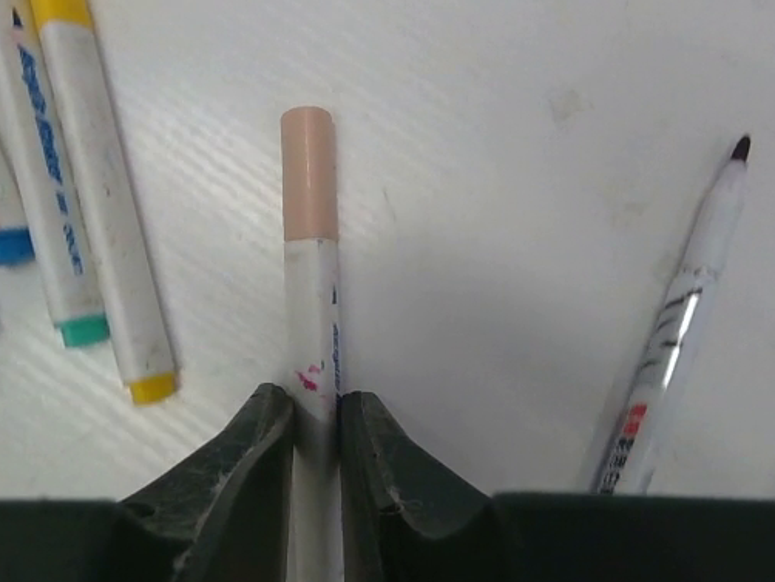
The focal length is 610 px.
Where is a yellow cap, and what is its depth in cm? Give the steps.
Location: (148, 391)
Opposite edges: (131, 396), (174, 383)
Apparent span = √((174 - 131)² + (396 - 383)²) = 45 px
True span ≈ 1.1 cm
Depth = focal length · true span / apparent span = 610 · 1.1 / 45 = 14.9 cm
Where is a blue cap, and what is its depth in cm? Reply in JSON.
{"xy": [8, 247], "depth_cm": 14.6}
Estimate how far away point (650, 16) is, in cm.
14.4
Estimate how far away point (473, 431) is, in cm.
15.2
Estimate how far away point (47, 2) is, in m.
0.140
